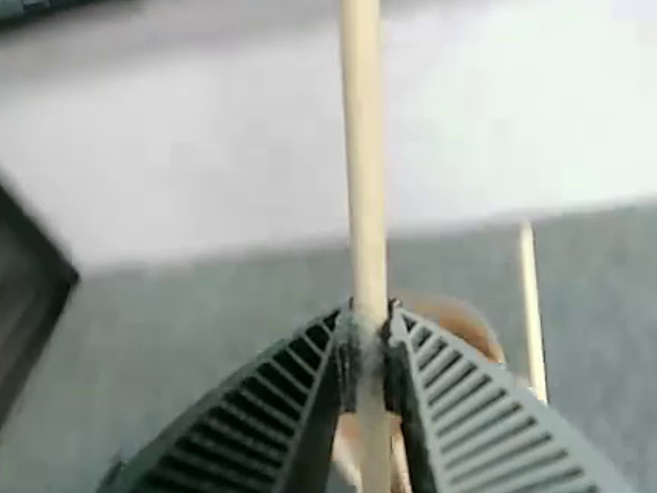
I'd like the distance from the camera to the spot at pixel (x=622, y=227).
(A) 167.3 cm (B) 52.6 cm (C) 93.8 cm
B
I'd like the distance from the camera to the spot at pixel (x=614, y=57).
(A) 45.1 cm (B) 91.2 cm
A
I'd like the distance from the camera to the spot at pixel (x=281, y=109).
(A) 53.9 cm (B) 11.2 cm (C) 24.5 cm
A
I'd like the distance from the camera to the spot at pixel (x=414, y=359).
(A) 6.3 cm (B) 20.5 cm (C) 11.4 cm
C
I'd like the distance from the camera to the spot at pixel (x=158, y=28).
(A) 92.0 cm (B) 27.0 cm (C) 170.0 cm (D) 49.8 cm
D
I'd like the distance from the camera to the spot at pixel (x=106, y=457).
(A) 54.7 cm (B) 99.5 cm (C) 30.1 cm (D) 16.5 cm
A
